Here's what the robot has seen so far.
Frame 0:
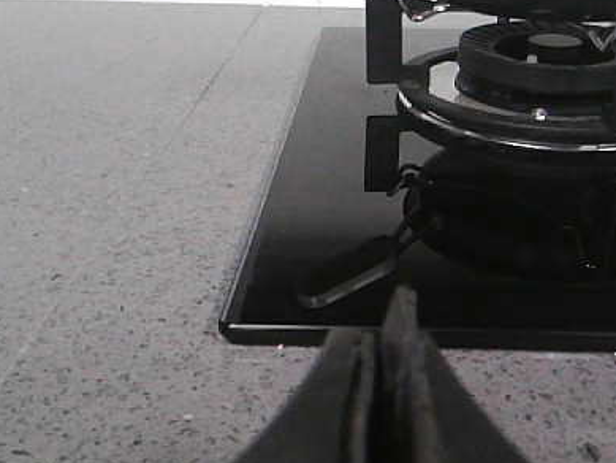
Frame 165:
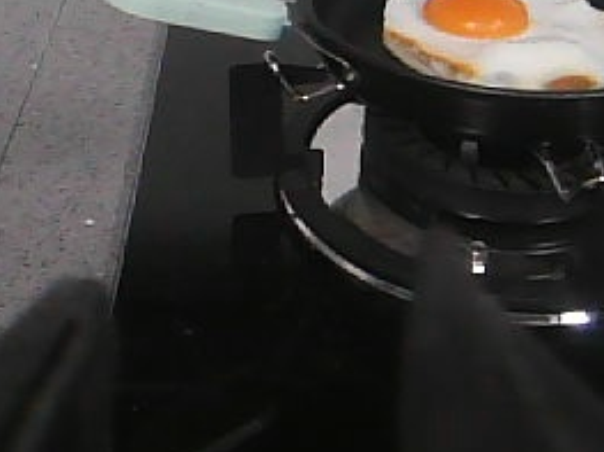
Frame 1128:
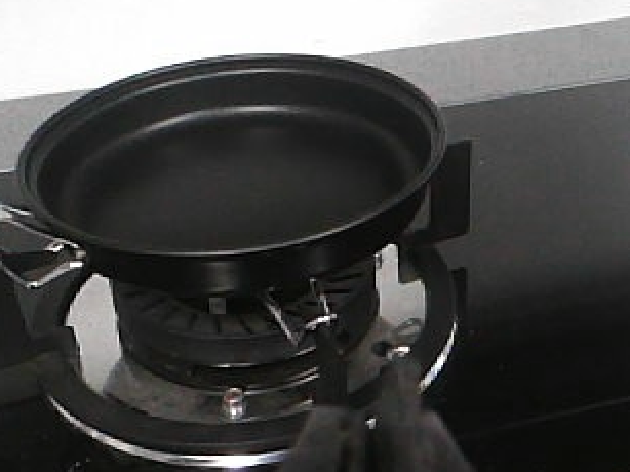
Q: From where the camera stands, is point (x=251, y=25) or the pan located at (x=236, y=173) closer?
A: It looks like the pan located at (x=236, y=173) is nearer.
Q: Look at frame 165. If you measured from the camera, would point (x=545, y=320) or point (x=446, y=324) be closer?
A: That would be point (x=446, y=324).
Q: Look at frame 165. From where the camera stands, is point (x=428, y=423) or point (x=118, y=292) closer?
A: The nearer one is point (x=428, y=423).
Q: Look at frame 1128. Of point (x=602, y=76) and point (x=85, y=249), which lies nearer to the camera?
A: It's point (x=85, y=249).
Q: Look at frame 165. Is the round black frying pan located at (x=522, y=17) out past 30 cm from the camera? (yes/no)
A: yes
